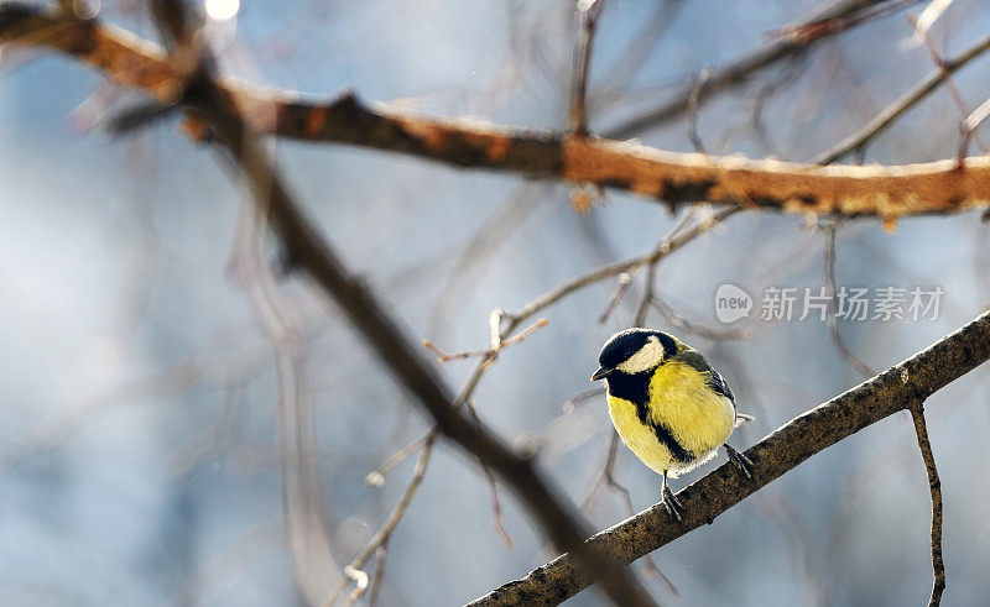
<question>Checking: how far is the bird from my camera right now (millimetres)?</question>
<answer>536 millimetres</answer>
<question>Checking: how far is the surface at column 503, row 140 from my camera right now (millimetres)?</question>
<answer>583 millimetres</answer>
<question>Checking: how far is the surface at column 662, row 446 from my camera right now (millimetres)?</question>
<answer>534 millimetres</answer>
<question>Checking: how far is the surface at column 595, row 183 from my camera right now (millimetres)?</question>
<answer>599 millimetres</answer>
